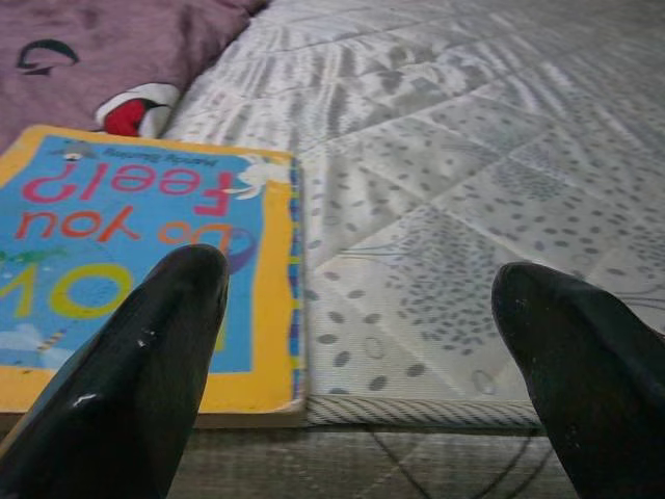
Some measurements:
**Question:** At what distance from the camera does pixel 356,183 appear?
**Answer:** It's roughly 28.4 cm from the lens.

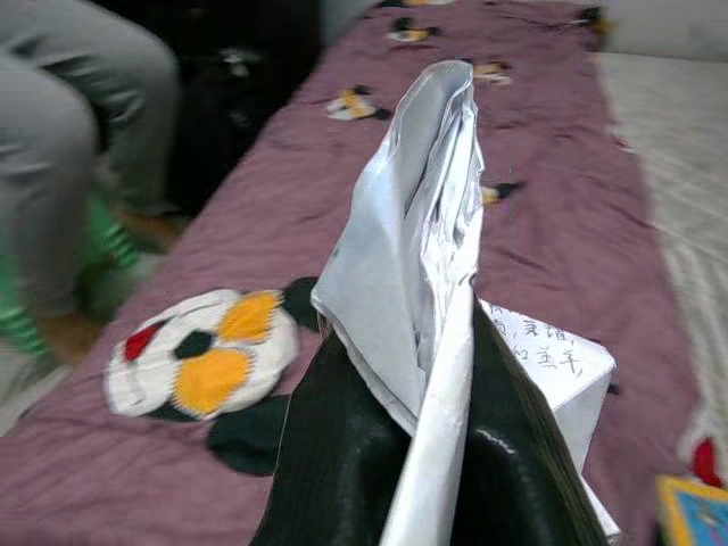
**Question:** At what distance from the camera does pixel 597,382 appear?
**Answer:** It's roughly 11.2 cm from the lens.

